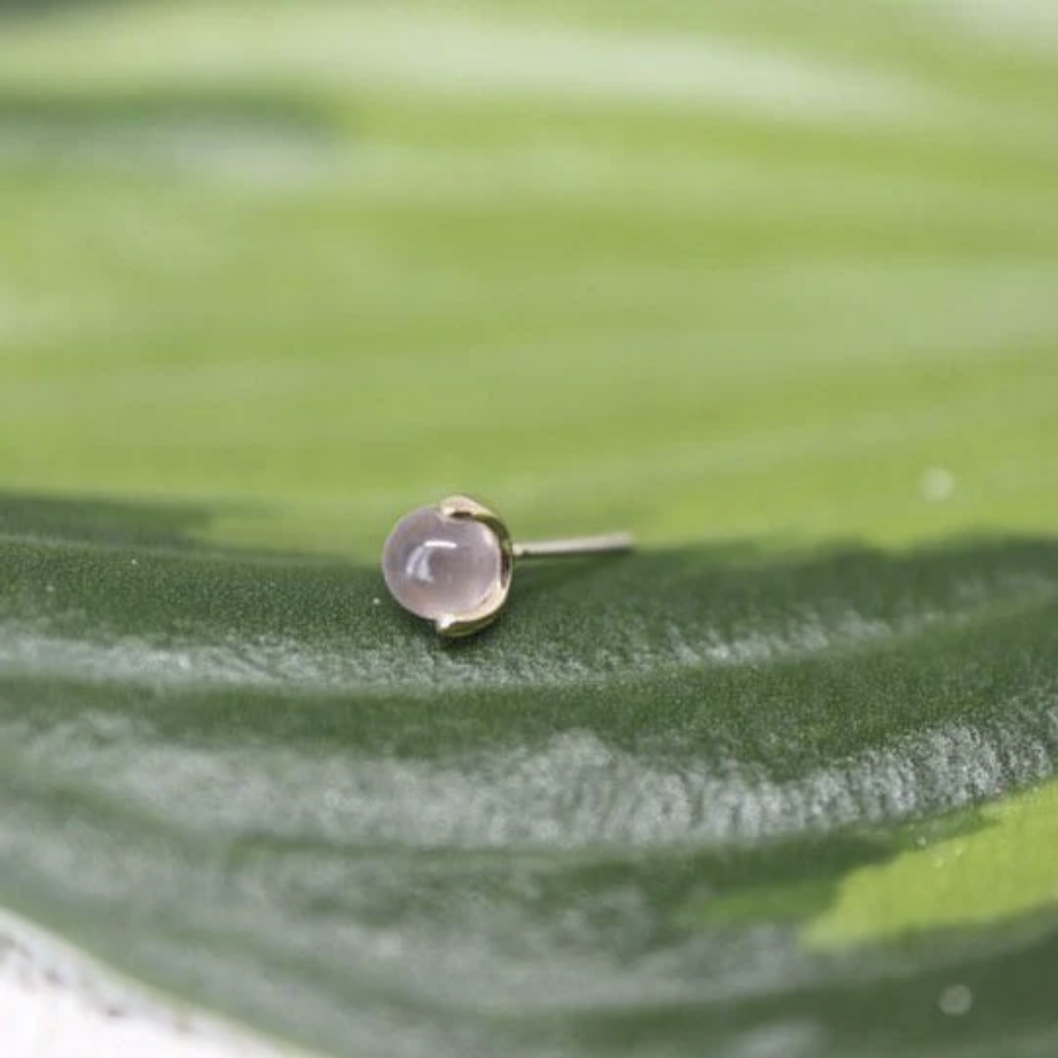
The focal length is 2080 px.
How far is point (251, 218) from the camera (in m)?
0.111
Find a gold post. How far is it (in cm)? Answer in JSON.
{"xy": [576, 547], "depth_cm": 9.8}
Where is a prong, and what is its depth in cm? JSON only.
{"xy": [465, 623], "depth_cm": 8.9}
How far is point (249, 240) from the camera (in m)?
0.111
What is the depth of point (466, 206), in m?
0.112
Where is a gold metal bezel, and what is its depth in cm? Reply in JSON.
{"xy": [505, 571], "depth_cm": 9.3}
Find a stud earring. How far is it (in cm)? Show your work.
Location: (466, 562)
Opposite edges: (384, 575), (633, 541)
Apparent span = √((633 - 384)² + (575 - 541)²) = 251 px
Real span ≈ 1.1 cm
Depth = focal length × real span / apparent span = 2080 × 1.1 / 251 = 9.1 cm
